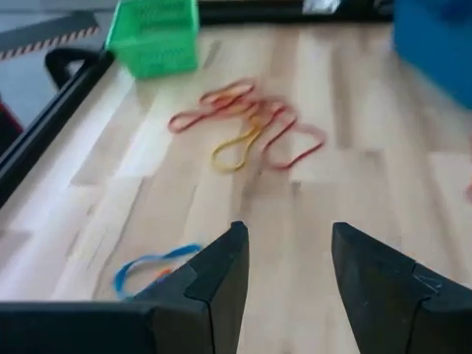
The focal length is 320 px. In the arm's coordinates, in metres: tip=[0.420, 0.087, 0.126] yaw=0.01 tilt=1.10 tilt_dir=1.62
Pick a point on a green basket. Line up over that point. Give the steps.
Green basket: pixel (151, 39)
Where the gripper would land: (293, 348)
Error right in the picture: about -0.150 m
Error up in the picture: about 0.328 m
Picture right, in the arm's axes = (cos(yaw), sin(yaw)) = (cos(0.01), sin(0.01)) = (1.000, 0.010)
Picture up, in the arm's axes = (-sin(yaw), cos(yaw)) = (-0.010, 1.000)
Move = error right * picture right + error up * picture up = -0.150 * (1.000, 0.010) + 0.328 * (-0.010, 1.000) = (-0.153, 0.327) m
New position = tip + move = (0.420, 0.087) + (-0.153, 0.327) = (0.267, 0.414) m
Distance to move = sqrt((-0.153)^2 + 0.327^2) = 0.361 m
Lined up before the move (within 0.02 m)? 0.361 >= 0.02, so no
